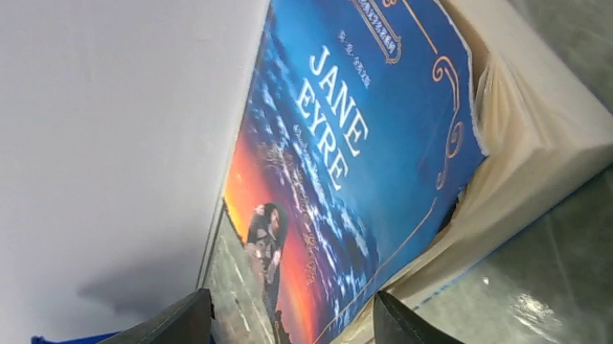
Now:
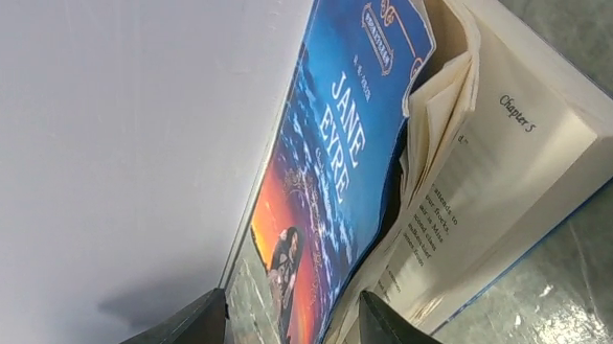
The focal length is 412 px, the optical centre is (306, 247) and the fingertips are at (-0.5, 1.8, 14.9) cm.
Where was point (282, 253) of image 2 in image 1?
[260, 228]
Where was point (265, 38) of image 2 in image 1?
[225, 1]
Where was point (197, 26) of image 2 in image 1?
out of view
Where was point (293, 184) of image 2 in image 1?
[267, 159]
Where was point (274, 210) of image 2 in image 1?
[247, 183]
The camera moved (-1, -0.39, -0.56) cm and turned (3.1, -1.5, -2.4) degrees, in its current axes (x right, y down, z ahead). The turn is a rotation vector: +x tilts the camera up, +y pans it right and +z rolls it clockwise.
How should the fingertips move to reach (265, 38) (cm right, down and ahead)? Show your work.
Match in image 1: (225, 1)
Lens distortion: small
Corrected for the turn = (225, 1) rotated by (-3.1, 1.5, 2.4) degrees = (248, 28)
Disparity in x = 248 - 265 = -17 px
Pixels from centre = 248 - 306 = -58 px
Depth = (focal length · move right - pixels from centre · move ahead) / disparity = (412 · (-1) - (-58) · (-0.56)) / (-17) = (-412 - 32.48) / (-17) = -444.48 / (-17) = 26.1 cm
Right of the camera ≈ -2.6 cm
Down from the camera ≈ -13.4 cm
From the fingertips = (right, down, depth) - fingertips = (-2.6, -13.4, 26.1) - (-0.5, 1.8, 14.9) = (-2.1, -15.2, 11.2) cm
Would the fingertips close on that exact spot? no
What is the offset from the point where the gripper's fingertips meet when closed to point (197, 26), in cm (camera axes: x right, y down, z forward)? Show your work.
Match in image 1: out of view, so can't triangulate
Depth by eye ≈ 23.6 cm
Right of the camera ≈ -6.3 cm
Down from the camera ≈ -12.8 cm
From the fingertips = (right, down, depth) - fingertips = (-6.3, -12.8, 23.6) - (-0.5, 1.8, 14.9) = (-5.8, -14.6, 8.7) cm
Would the fingertips close on that exact spot? no
